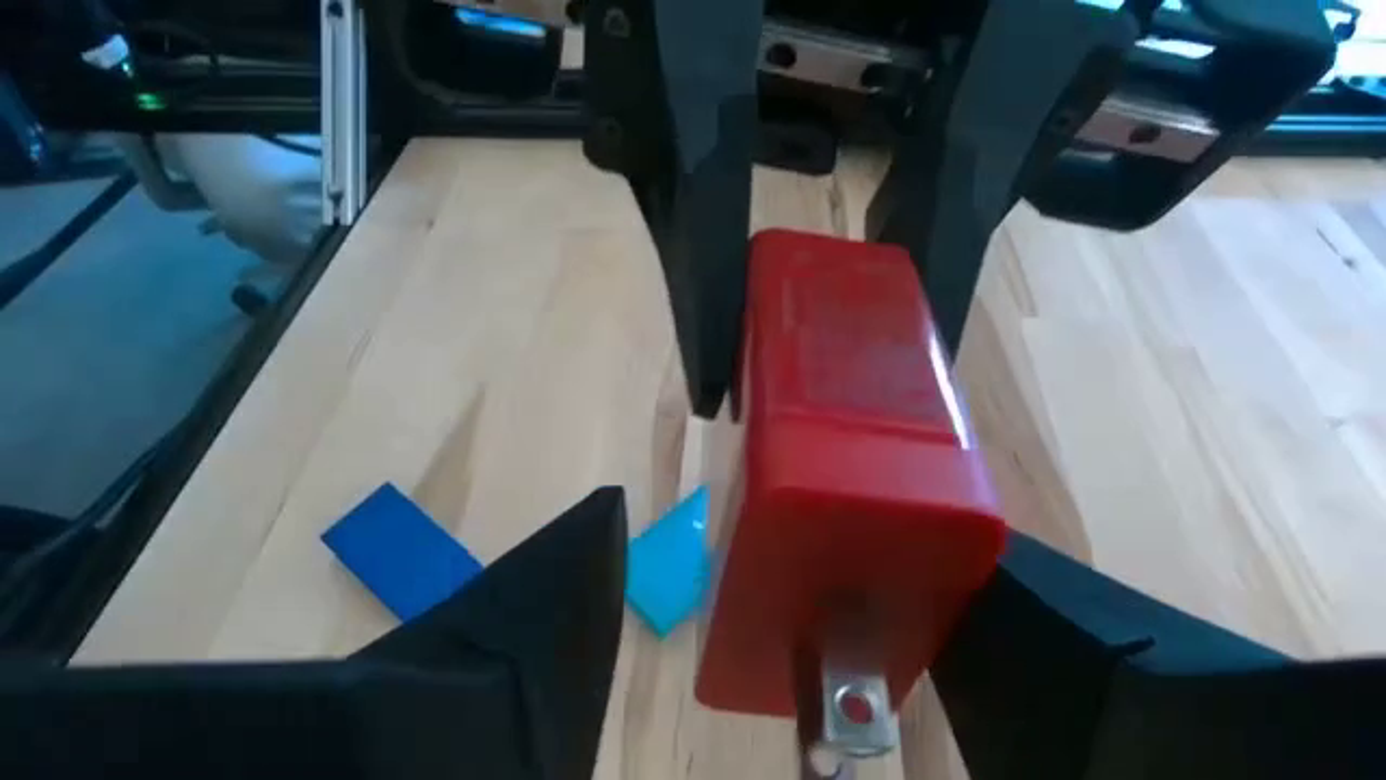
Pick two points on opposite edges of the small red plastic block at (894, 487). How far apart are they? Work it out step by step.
Physical span ~ 2.6 cm
Edge pixels: (743, 468), (992, 500)
Span in pixels = sqrt((992 - 743)**2 + (500 - 468)**2) = 251 px
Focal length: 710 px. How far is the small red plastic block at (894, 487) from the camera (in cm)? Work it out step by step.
Depth = focal length * physical span / span in pixels = 710 * 2.6 / 251 = 7.4 cm
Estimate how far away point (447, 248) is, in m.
0.429
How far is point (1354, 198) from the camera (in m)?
0.449
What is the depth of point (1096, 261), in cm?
41.4
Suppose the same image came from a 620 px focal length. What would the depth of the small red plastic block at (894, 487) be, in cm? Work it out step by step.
Depth = focal length * physical span / span in pixels = 620 * 2.6 / 251 = 6.4 cm
